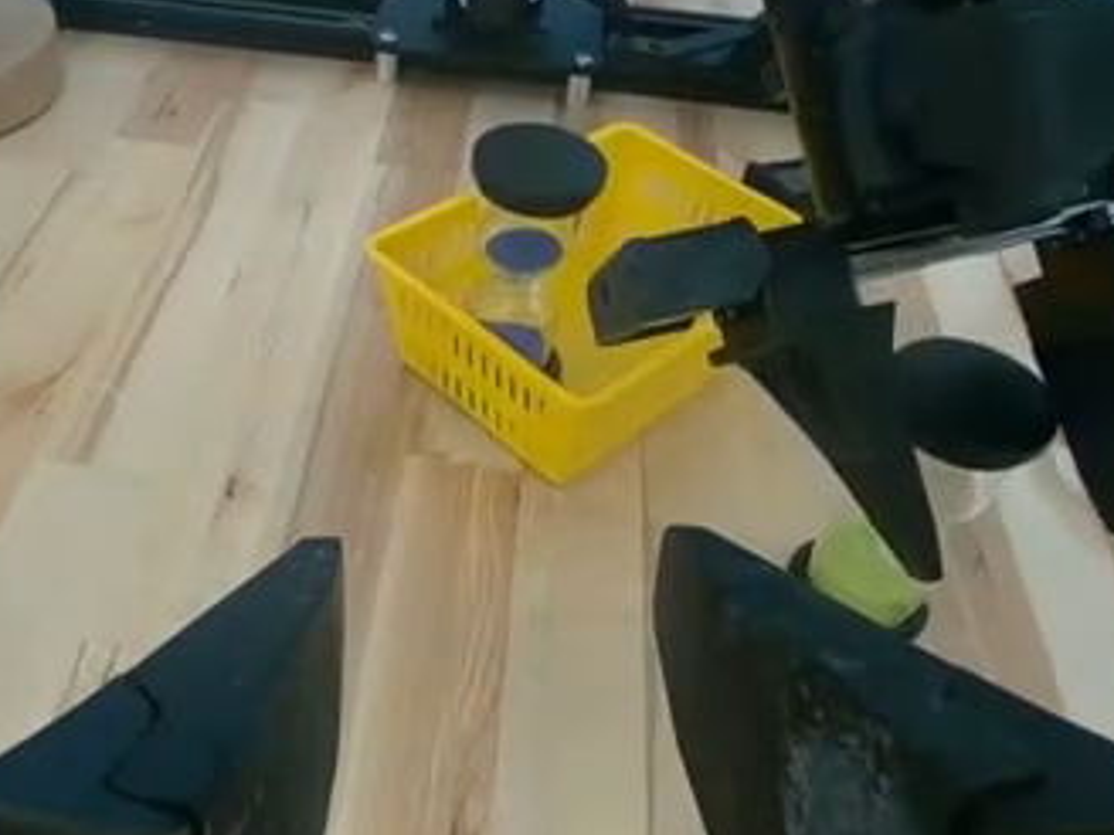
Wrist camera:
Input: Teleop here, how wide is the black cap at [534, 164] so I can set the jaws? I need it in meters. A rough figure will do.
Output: approximately 0.04 meters
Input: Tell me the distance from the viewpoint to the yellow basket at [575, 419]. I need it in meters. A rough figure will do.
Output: approximately 0.36 meters
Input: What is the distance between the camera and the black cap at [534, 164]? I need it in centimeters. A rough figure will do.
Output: approximately 37 centimeters
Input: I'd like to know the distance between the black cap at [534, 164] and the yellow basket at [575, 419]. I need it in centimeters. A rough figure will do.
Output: approximately 9 centimeters
